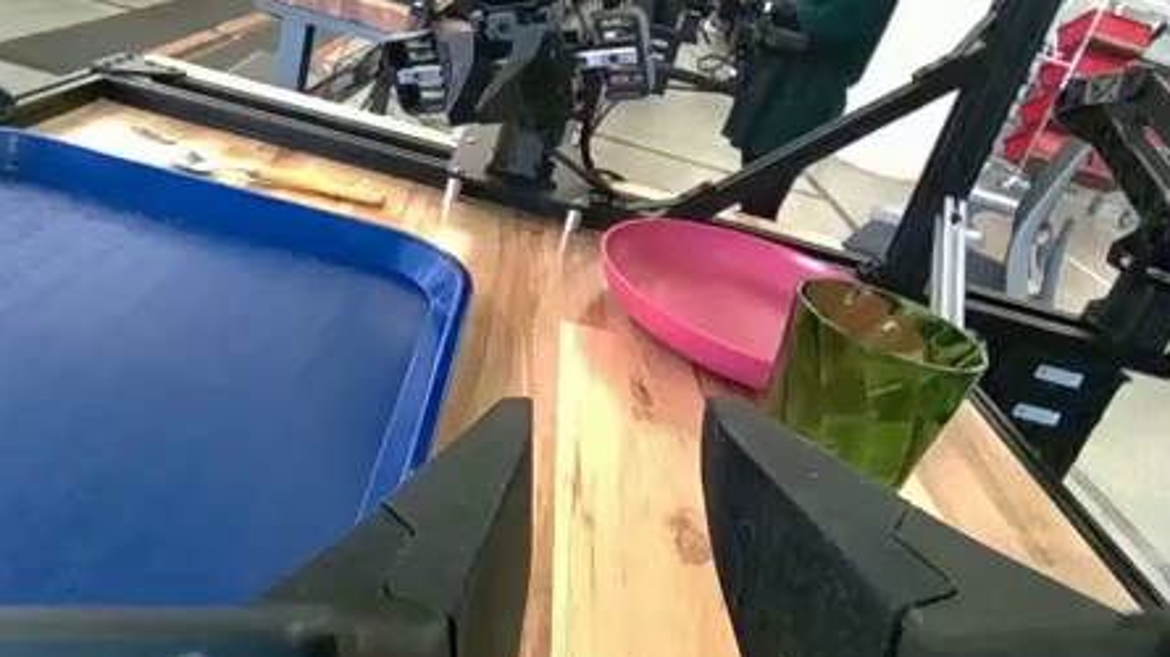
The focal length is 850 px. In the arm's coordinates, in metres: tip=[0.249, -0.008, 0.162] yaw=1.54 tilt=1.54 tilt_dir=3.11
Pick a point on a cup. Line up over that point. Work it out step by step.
Cup: at (879, 363)
Going straight down, the gripper lands: below the image
Error right in the image ≈ 0.153 m
Error up in the image ≈ 0.236 m
Image right, in the arm's axes = (cos(yaw), sin(yaw)) = (cos(1.54), sin(1.54)) = (0.031, 1.000)
Image up, in the arm's axes = (-sin(yaw), cos(yaw)) = (-1.000, 0.031)
Move = error right × image right + error up × image up = 0.153 × (0.031, 1.000) + 0.236 × (-1.000, 0.031) = (-0.231, 0.160) m
Target = tip + move = (0.249, -0.008) + (-0.231, 0.160) = (0.018, 0.152) m
Distance to move = √((-0.231)² + 0.160²) = 0.281 m
Lined up to begin with (within 0.02 m)? 0.281 ≥ 0.02, so no
